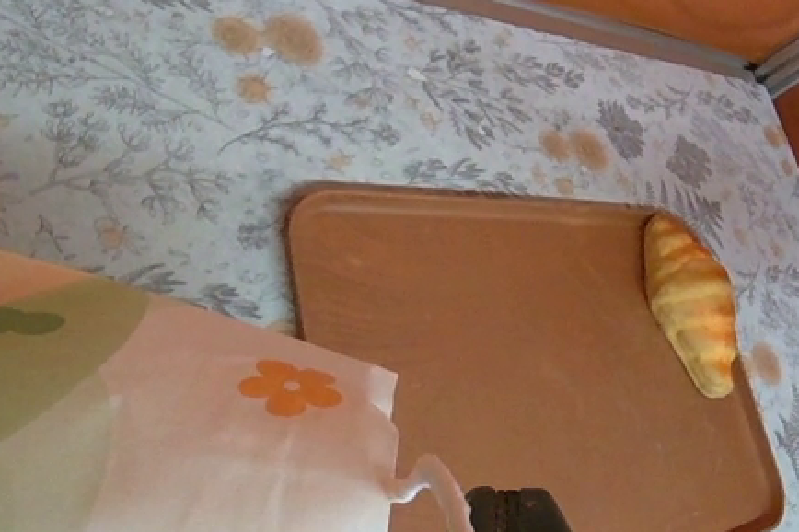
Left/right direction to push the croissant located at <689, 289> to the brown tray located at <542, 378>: left.
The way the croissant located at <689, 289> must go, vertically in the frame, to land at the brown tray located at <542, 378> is down.
